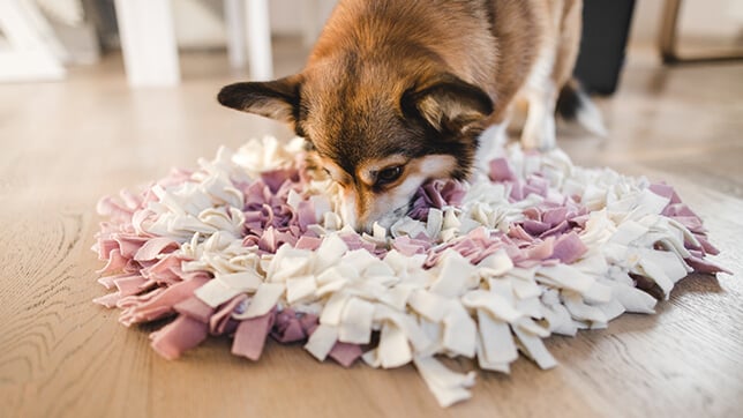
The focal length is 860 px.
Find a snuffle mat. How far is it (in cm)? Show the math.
Position in the image: (403, 271)
Opposite edges: (107, 262), (712, 262)
Apparent size = 712 - 107 = 605 px
Real size ≈ 48.0 cm
Distance = focal length × real size / apparent size = 860 × 48.0 / 605 = 68.2 cm
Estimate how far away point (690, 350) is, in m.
0.63
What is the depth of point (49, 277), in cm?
73.2
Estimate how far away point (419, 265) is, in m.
0.68
